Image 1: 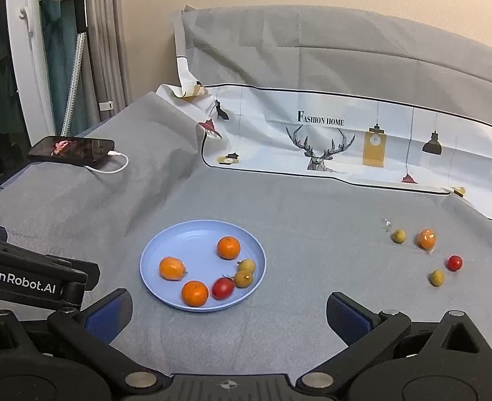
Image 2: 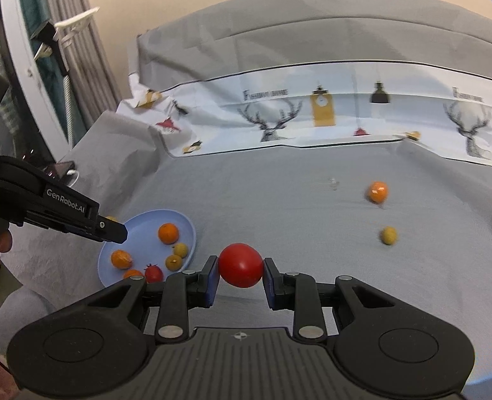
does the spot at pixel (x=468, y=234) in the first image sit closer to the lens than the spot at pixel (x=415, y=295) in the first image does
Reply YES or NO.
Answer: NO.
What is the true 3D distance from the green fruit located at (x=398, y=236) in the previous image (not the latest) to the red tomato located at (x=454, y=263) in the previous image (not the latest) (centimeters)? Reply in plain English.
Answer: approx 13.0 centimetres
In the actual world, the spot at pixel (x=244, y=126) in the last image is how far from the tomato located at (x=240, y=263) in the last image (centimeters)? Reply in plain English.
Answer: Somewhere around 62.9 centimetres.
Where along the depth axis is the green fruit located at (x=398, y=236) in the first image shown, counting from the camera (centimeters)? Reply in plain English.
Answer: That's 53.1 centimetres.
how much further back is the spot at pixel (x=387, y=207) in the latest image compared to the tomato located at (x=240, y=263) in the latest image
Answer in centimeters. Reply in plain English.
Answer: 25.5 centimetres more distance.
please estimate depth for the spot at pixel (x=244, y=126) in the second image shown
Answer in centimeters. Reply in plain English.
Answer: Close to 70.1 centimetres.
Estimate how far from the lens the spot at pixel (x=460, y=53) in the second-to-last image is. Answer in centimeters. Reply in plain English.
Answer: About 58.2 centimetres from the camera.
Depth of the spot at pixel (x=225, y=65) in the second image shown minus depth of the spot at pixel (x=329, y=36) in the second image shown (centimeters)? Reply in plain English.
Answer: 12.8 centimetres farther.
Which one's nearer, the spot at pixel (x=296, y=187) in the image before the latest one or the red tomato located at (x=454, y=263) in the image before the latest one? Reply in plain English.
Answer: The red tomato located at (x=454, y=263) in the image before the latest one, I think.
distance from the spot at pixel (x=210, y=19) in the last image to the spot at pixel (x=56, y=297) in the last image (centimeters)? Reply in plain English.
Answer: Straight line: 80.0 centimetres.
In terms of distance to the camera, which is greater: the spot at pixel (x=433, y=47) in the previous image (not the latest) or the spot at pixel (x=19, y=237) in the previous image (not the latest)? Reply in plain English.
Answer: It's the spot at pixel (x=433, y=47) in the previous image (not the latest).
